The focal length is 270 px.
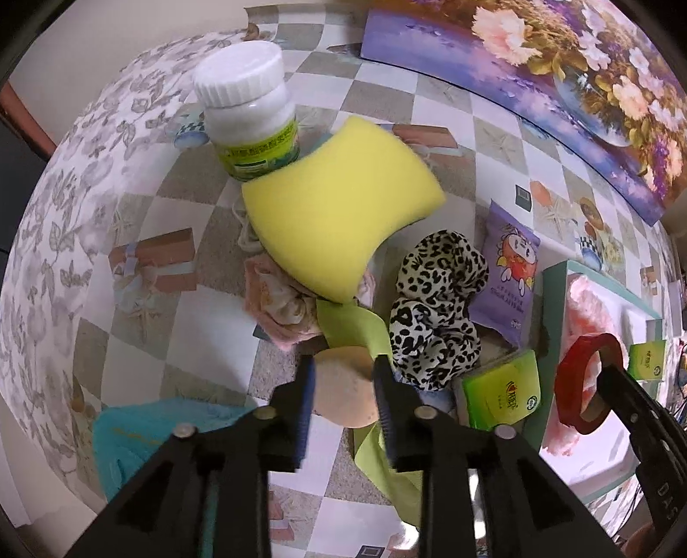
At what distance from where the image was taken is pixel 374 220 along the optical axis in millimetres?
126

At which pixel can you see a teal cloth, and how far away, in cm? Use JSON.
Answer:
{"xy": [139, 435], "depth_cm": 6.9}

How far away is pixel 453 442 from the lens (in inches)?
2.44

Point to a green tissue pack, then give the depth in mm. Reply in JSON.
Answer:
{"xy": [500, 396], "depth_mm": 139}

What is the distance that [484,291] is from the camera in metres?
0.16

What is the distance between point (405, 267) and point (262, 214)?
85 mm

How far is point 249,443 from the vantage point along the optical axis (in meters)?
0.06

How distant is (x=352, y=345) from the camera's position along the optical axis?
138mm

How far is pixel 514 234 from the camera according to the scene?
6.75 inches

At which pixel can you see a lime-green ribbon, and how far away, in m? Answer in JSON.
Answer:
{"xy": [348, 322], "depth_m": 0.139}

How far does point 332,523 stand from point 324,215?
0.678 ft

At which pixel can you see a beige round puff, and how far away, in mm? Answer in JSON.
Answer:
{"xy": [343, 396], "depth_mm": 131}

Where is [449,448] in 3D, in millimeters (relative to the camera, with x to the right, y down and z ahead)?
(30, 47, 60)

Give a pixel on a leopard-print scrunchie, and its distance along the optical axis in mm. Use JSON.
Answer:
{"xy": [439, 309], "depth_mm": 149}

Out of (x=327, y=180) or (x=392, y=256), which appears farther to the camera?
(x=392, y=256)

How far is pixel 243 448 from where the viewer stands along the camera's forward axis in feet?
0.19

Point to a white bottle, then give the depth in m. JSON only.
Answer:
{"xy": [247, 109], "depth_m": 0.115}

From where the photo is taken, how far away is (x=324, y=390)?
13.5 centimetres

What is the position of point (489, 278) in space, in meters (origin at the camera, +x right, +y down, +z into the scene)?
(0.099, -0.001, 0.163)

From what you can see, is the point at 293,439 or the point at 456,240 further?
the point at 456,240

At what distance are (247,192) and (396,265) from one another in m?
0.11

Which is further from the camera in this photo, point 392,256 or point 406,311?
point 392,256

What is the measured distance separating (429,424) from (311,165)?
123 mm
